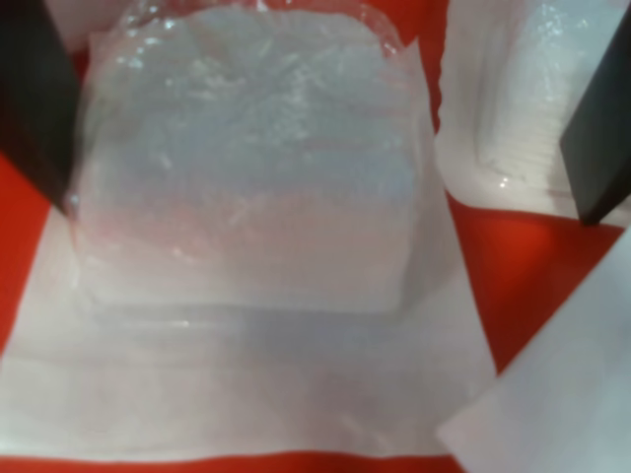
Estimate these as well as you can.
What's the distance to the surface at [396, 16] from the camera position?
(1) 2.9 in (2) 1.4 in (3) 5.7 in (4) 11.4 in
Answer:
3
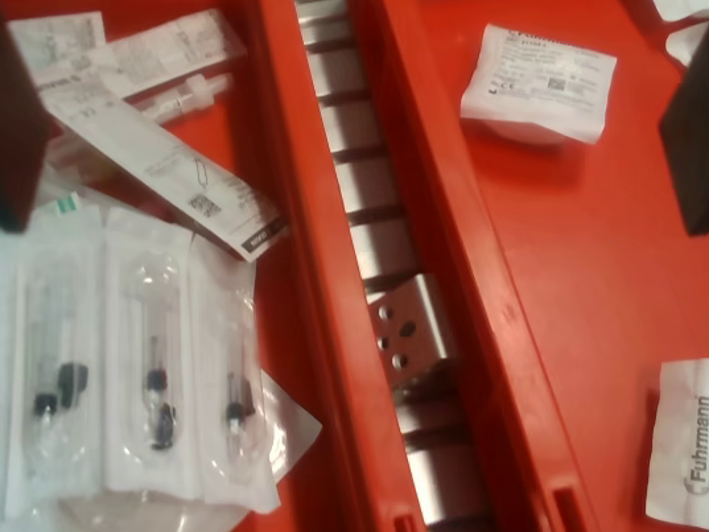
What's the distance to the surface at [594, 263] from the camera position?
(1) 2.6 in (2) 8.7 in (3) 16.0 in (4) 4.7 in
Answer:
3
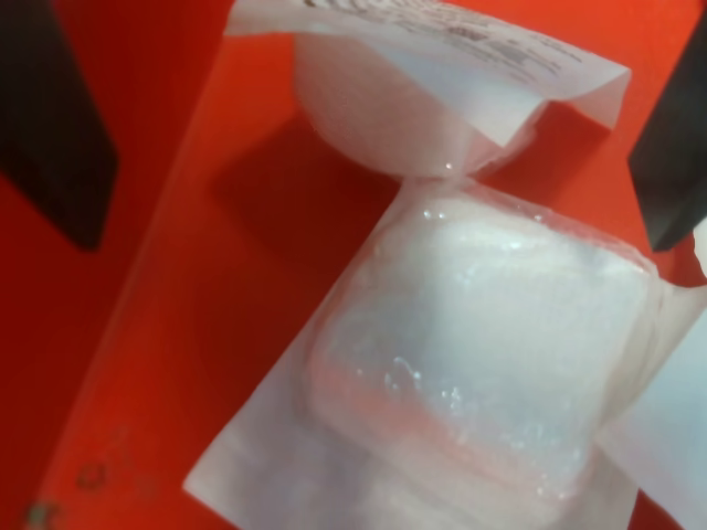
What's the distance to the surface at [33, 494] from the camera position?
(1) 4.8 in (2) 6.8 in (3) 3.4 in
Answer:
1
